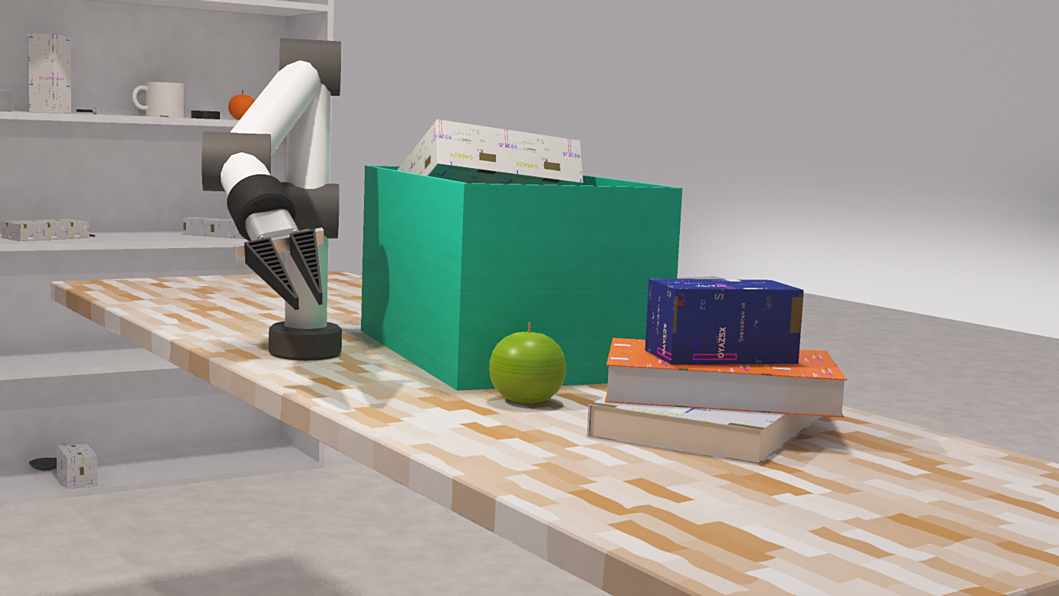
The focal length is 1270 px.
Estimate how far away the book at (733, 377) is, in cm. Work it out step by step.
True span ≈ 21.4 cm
Endpoints: (609, 370), (843, 384)
Apparent span = √((843 − 609)² + (384 − 370)²) = 234 px
Depth = focal length × true span ÷ apparent span = 1270 × 21.4 ÷ 234 = 116.1 cm
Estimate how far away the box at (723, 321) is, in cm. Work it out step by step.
True span ≈ 14.7 cm
Endpoints: (647, 321), (801, 322)
Apparent span = √((801 − 647)² + (322 − 321)²) = 154 px
Depth = focal length × true span ÷ apparent span = 1270 × 14.7 ÷ 154 = 121.2 cm
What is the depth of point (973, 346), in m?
5.579
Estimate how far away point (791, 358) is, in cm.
122.0
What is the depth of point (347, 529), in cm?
277.8
